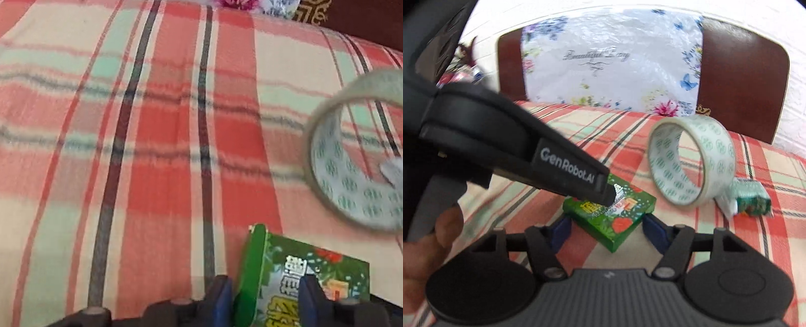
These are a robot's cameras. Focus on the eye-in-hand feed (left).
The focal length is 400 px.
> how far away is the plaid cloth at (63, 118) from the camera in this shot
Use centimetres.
roughly 21.6 centimetres
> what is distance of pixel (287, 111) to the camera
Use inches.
roughly 10.5 inches
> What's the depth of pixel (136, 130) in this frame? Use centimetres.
roughly 22.2 centimetres
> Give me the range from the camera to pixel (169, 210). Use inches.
roughly 7.4 inches
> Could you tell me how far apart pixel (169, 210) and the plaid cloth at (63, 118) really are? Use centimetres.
roughly 8.5 centimetres
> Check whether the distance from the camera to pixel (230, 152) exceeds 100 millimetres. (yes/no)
yes
